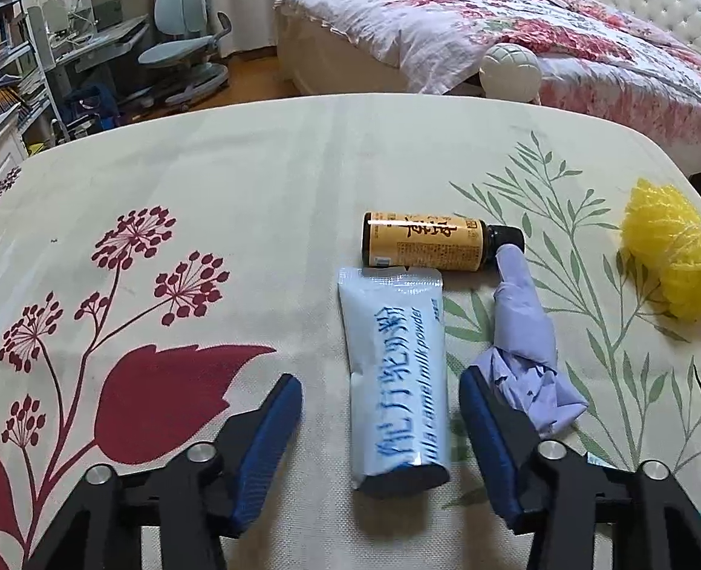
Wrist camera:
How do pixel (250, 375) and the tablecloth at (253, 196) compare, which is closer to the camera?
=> Pixel (250, 375)
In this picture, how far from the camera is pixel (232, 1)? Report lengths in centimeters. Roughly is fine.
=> 192 cm
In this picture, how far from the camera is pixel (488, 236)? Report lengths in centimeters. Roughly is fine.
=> 15 cm
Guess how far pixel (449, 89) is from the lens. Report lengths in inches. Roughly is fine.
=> 20 in
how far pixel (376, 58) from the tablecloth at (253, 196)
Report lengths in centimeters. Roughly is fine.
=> 55 cm
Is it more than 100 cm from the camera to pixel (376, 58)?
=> No
